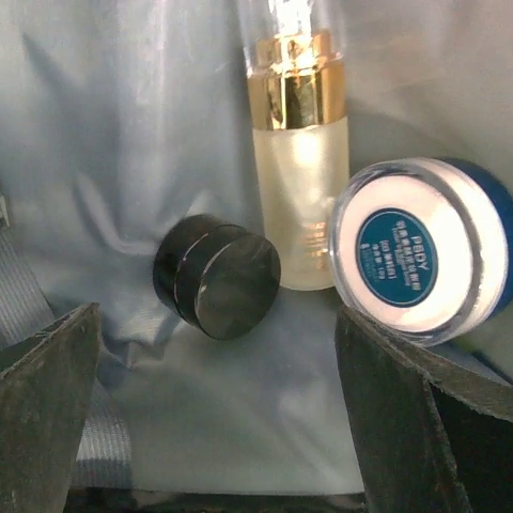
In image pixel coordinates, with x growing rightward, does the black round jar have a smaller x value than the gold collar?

yes

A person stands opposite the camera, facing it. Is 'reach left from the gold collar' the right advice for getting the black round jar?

no

